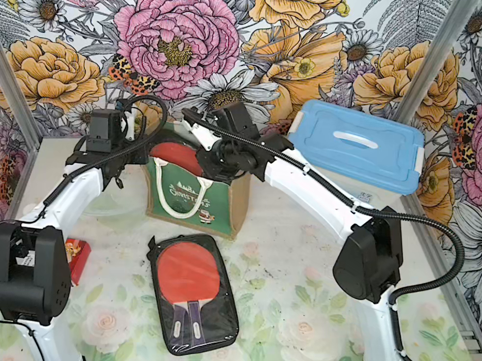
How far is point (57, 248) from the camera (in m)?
0.498
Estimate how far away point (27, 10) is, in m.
0.947
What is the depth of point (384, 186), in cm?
90.9
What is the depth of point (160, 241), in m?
0.975
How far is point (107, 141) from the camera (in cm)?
72.4
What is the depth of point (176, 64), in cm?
107.9
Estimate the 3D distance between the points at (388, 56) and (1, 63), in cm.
107.9
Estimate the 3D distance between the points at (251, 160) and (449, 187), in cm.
67.9
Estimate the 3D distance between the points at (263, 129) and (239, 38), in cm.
35.1
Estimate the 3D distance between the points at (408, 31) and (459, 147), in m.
0.334
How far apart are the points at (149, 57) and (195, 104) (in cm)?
21.2
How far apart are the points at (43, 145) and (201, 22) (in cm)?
65.4
